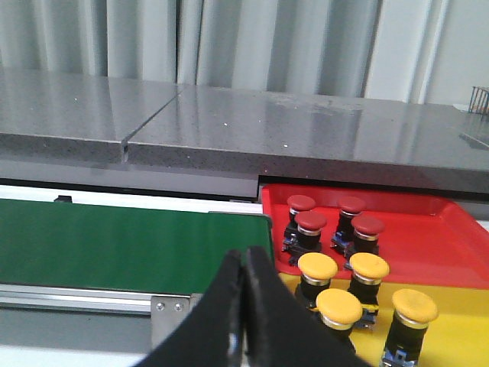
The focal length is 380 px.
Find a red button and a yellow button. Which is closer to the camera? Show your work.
Red button: at (367, 225), depth ≈ 44.4 cm
Yellow button: at (316, 265), depth ≈ 36.5 cm
Depths: 36.5 < 44.4
Answer: yellow button
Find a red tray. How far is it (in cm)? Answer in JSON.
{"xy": [432, 244], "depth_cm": 56.1}
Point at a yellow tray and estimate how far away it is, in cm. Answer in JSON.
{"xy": [455, 342], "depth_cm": 38.6}
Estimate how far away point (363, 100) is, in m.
1.150
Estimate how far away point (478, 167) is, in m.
0.618
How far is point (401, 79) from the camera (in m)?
1.187
